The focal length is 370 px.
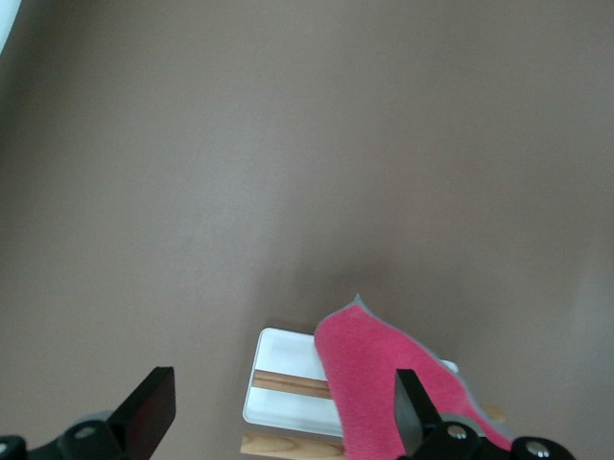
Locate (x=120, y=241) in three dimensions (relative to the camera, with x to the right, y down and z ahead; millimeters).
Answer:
(-205, 8, 399)

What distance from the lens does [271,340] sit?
0.412m

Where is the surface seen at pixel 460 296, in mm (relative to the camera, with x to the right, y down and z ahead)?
(183, 76, 448)

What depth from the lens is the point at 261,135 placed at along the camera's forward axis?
424 mm

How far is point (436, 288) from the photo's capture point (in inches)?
17.50

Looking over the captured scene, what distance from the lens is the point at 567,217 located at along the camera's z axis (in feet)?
1.548

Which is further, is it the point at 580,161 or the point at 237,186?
the point at 580,161

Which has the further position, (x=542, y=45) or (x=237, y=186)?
(x=542, y=45)

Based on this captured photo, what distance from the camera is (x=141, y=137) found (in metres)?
0.406

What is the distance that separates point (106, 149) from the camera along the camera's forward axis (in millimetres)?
401

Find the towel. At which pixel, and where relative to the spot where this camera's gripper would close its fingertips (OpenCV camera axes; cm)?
[384,382], offset (6.9, 5.6, 13.1)

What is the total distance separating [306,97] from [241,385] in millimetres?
336

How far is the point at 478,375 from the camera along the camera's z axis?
0.447m

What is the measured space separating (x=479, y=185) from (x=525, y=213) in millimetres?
71

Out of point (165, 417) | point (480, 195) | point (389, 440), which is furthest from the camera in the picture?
point (480, 195)

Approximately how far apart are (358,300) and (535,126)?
12.70 inches

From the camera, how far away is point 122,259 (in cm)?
39.9

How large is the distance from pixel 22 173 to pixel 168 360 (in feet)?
0.822
